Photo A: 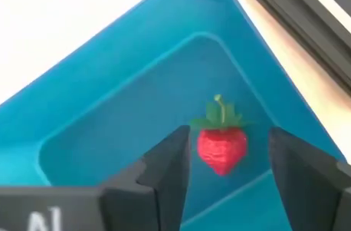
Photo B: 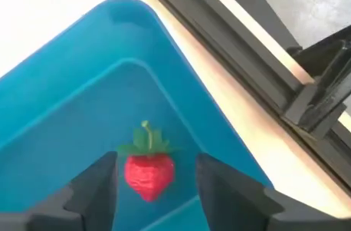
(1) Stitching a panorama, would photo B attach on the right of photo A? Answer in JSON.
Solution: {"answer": "yes"}
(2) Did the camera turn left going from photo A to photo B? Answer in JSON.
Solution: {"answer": "no"}
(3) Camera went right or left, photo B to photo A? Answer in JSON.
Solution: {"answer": "left"}
